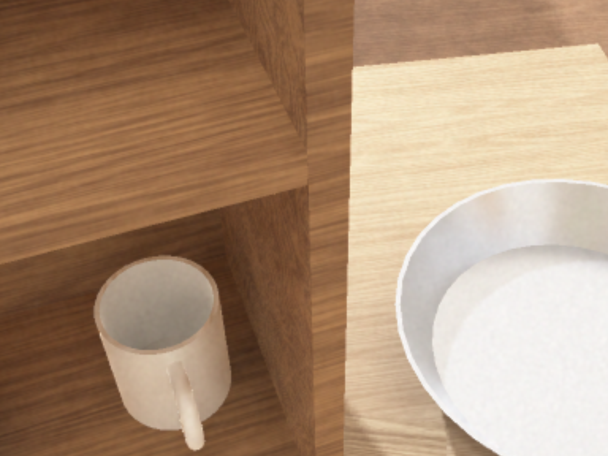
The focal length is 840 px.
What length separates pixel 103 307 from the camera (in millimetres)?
483

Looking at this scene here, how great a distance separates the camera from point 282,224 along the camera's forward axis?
361mm

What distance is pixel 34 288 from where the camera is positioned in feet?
1.85

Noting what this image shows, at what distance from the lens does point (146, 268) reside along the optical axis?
19.71 inches

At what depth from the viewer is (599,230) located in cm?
61.2

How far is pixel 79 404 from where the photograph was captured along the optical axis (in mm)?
525

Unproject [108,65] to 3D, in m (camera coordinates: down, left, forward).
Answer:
(-0.062, 0.074, 0.319)

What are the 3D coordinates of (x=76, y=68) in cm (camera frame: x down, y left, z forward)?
(-6.0, 8.6, 31.9)

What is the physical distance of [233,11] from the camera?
342mm

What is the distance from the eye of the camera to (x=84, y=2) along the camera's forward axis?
0.35m

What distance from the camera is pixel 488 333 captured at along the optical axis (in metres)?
0.57
